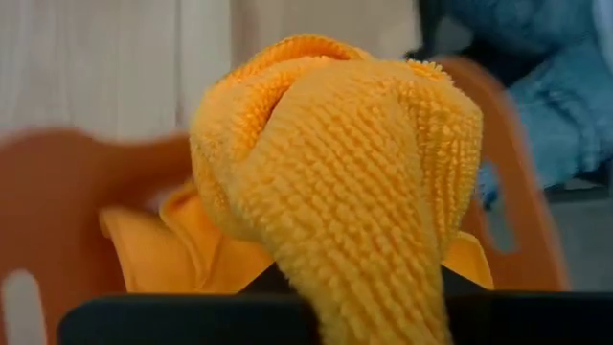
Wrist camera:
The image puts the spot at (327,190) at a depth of 6.5 centimetres.
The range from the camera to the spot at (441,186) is 7.4 centimetres.
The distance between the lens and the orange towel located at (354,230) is 6.1 centimetres.
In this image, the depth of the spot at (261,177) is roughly 7.0 centimetres.
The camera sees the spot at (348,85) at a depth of 7.6 centimetres.
